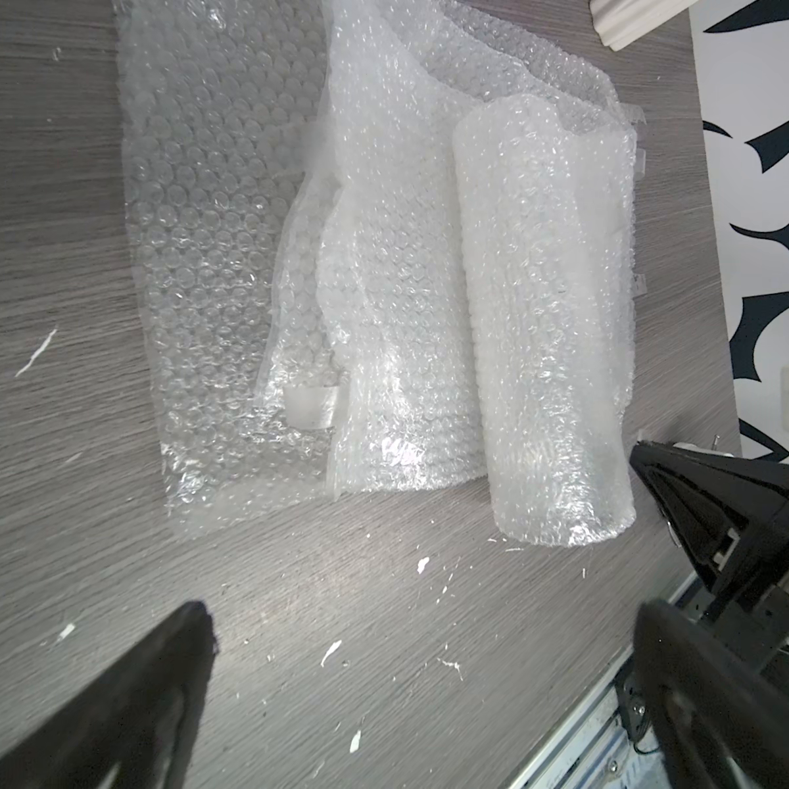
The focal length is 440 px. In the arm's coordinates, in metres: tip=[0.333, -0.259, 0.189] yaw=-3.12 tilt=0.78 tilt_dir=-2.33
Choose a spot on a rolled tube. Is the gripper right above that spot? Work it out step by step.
Rolled tube: at (544, 327)
Going straight down, the gripper lands at: (239, 500)
Offset right in the picture ≈ 0.160 m
Offset up in the picture ≈ 0.090 m
Picture right, in the arm's axes = (cos(yaw), sin(yaw)) = (cos(-3.12), sin(-3.12)) = (-1.000, -0.022)
Picture up, in the arm's axes = (-sin(yaw), cos(yaw)) = (0.022, -1.000)
Move = offset right * picture right + offset up * picture up = 0.160 * (-1.000, -0.022) + 0.090 * (0.022, -1.000) = (-0.158, -0.094) m
Target = tip + move = (0.333, -0.259) + (-0.158, -0.094) = (0.175, -0.353) m
Length of the move = sqrt((-0.158)^2 + (-0.094)^2) = 0.184 m
Lined up (within 0.02 m)? 0.184 >= 0.02, so no
